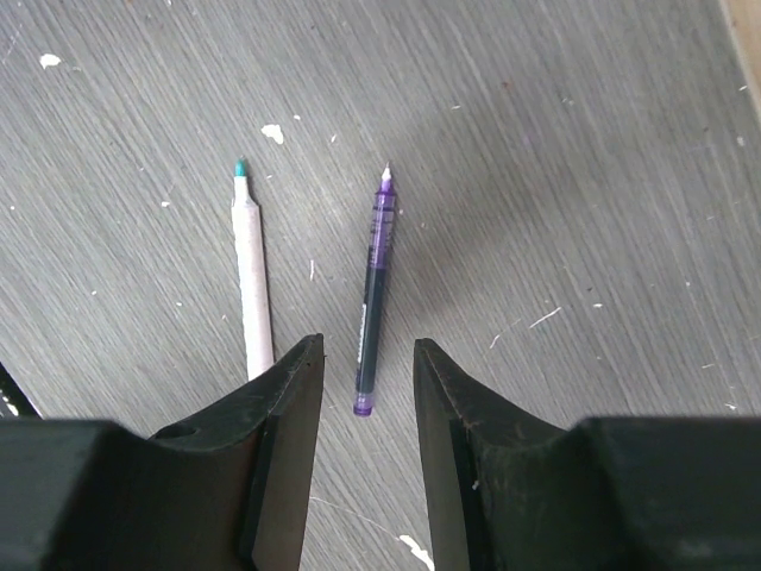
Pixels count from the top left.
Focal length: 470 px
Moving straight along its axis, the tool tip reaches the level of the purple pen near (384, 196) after 8.5 centimetres.
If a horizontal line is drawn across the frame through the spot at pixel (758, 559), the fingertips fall above it.
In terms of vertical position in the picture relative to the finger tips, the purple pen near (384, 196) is further up.
